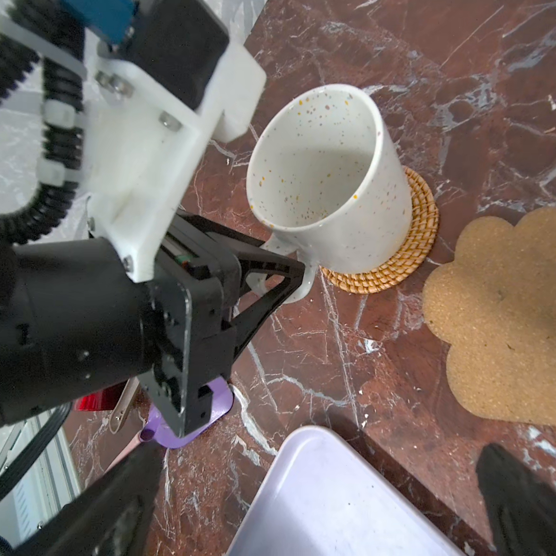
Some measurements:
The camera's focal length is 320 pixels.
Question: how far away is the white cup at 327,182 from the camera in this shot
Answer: It's about 10.0 inches away.

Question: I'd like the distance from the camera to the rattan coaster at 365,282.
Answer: I'd say 9.9 inches.

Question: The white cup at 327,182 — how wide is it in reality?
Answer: It measures about 3.4 inches.

